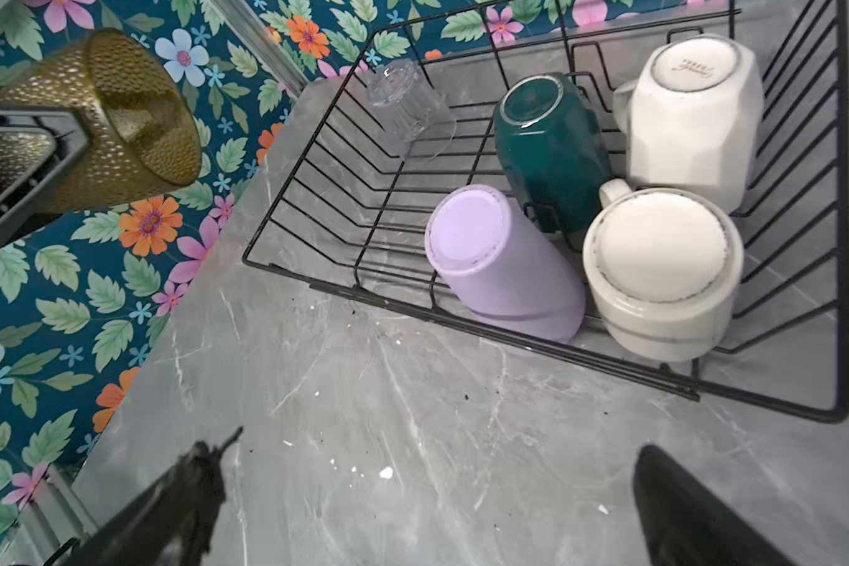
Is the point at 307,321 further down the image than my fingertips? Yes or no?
No.
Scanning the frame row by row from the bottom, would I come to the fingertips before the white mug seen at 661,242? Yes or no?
Yes.
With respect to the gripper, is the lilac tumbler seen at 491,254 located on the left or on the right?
Pretty sure it's right.
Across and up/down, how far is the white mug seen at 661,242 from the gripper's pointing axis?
Aligning the claw with the white mug seen at 661,242 in the gripper frame takes 14.2cm to the right and 3.0cm down.
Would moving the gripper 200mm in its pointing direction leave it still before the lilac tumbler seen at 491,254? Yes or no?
No
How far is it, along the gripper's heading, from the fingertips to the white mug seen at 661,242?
Close to 15.3cm.
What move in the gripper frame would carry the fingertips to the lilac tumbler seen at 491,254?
It's 4.3cm to the right, 3.4cm down and 14.7cm forward in the gripper's frame.
